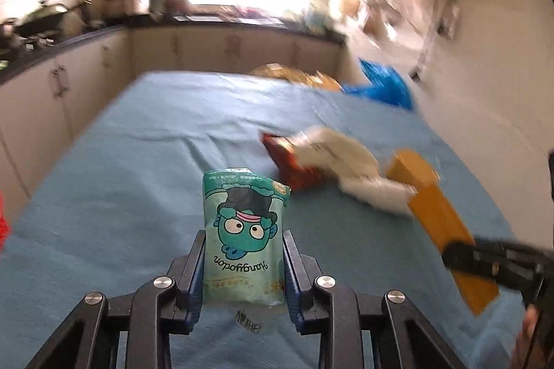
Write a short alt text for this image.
A black gripper holds a teal cartoon packet over a table covered in blue cloth.
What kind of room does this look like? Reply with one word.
Kitchen
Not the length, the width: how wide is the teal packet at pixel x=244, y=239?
About 3.6 cm.
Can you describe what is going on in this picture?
A black gripper is holding a teal packet with a cartoon face printed on it, above a table covered with a blue cloth. More packages lie further back on the table, and another black gripper on the right is by an orange object. Pale cabinets with a dark countertop run along the left and back of the room.
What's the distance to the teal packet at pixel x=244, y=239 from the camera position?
The teal packet at pixel x=244, y=239 sits about 10.2 cm away.
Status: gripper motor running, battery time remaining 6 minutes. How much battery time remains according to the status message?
6 minutes
